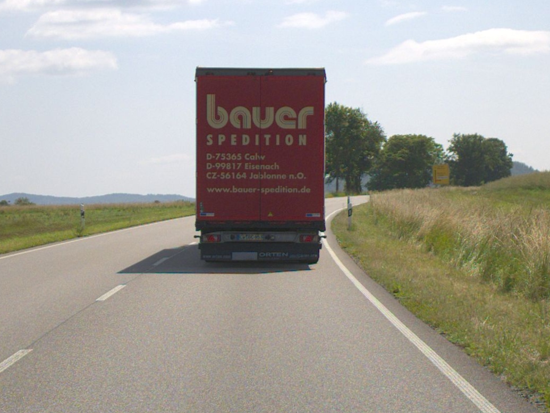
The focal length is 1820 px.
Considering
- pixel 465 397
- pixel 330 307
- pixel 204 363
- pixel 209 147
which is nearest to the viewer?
pixel 465 397

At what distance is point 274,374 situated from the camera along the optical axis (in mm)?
15145

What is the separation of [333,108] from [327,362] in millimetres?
18968

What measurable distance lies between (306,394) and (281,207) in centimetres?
2135

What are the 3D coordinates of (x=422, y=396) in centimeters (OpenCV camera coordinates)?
(113, 144, 1395)

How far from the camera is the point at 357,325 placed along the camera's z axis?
20536 mm

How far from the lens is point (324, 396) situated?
1354cm

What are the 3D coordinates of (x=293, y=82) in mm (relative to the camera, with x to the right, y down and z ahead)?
(356, -2361, 35017)

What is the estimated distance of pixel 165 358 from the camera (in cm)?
1656

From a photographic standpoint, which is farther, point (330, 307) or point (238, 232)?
point (238, 232)

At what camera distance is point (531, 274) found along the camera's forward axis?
28.6m

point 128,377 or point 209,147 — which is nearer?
point 128,377

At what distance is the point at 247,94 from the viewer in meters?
35.0

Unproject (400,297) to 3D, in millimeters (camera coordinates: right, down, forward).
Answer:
(1805, 1292, 26204)

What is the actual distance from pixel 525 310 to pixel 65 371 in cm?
943

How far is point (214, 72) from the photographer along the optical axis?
35.0 metres

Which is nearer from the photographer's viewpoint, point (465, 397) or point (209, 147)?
point (465, 397)

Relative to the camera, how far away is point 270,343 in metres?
18.3

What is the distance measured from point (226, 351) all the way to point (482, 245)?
67.7 feet

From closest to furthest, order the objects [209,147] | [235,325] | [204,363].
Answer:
[204,363], [235,325], [209,147]

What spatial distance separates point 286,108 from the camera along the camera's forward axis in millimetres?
35017

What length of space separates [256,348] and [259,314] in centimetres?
478

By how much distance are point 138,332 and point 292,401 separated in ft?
20.4
